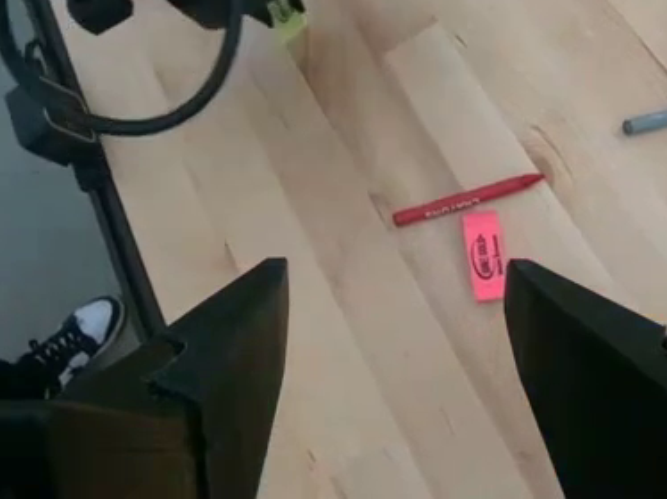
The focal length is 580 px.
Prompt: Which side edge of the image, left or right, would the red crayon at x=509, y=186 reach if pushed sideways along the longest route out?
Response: left

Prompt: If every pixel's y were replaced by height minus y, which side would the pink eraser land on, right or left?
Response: right

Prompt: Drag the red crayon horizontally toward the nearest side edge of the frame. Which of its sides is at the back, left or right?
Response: left

